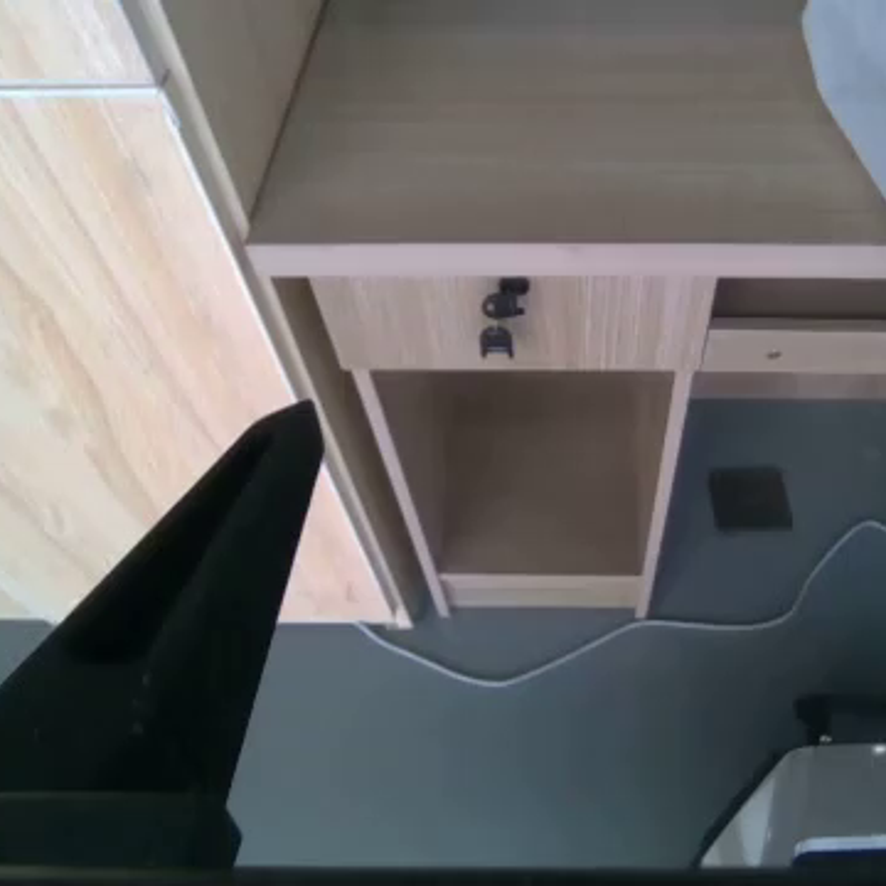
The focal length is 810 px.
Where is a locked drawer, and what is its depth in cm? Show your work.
Position in the image: (404, 321)
Edge pixels: (326, 322), (707, 322)
Size in pixels = 707 - 326 = 381 px
Actual size ~ 29.7 cm
Depth = focal length * actual size / size in pixels = 810 * 29.7 / 381 = 63.1 cm
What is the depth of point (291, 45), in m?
0.641
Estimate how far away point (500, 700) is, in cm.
110.3
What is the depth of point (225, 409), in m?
0.699
